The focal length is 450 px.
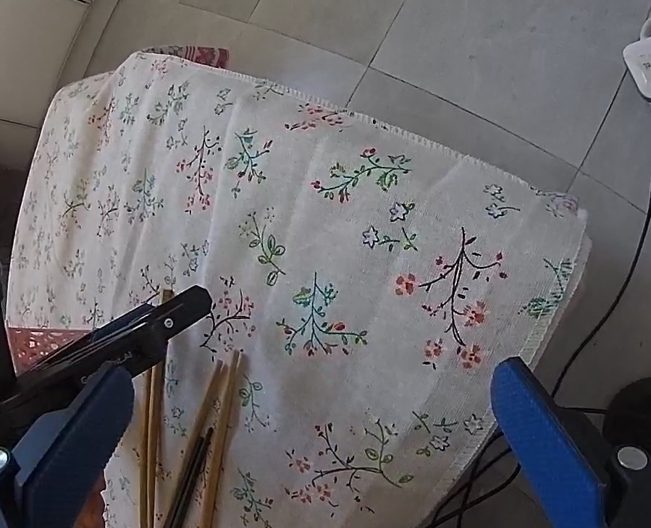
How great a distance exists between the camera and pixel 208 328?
28.9 centimetres

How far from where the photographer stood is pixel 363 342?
218mm

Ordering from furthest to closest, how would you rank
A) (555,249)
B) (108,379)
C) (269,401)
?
(269,401) > (555,249) > (108,379)

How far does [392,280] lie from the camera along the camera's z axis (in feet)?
0.686

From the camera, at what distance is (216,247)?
285mm

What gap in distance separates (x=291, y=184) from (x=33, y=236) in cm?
46.8

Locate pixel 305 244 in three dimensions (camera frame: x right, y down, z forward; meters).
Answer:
(-0.011, -0.010, 0.242)

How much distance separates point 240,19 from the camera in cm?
70.5

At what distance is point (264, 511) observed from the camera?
24.8 centimetres

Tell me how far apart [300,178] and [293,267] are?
5.0 centimetres

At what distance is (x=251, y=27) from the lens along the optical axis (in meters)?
0.684

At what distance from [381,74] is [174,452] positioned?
48.1 centimetres

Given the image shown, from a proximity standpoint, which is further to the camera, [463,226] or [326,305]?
[326,305]

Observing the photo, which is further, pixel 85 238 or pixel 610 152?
pixel 85 238

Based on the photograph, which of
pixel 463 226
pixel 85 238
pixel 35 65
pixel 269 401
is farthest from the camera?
pixel 35 65

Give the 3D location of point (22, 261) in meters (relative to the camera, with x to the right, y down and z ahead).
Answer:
(-0.443, 0.001, 0.546)

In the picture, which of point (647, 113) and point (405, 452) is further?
point (647, 113)

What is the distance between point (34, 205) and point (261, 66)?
0.410 metres

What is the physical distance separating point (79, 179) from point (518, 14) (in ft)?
1.736

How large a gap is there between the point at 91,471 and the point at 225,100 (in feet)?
0.875

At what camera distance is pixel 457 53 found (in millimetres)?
466

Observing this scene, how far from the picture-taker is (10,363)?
16.4cm

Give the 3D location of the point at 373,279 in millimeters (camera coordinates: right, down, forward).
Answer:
(23, 8, 215)
